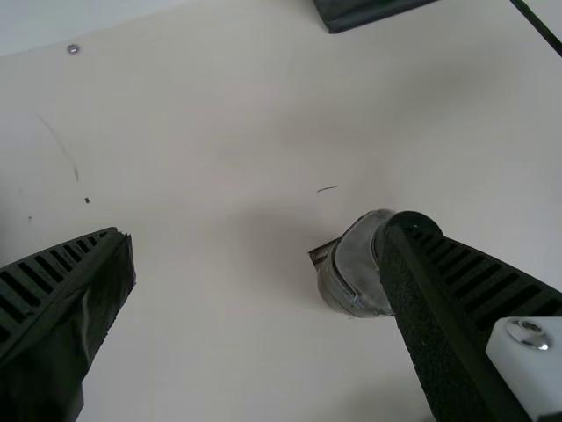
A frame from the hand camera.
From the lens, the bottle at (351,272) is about 23 centimetres away.
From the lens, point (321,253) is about 36 centimetres away.
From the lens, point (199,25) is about 45 centimetres away.
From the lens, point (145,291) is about 33 centimetres away.
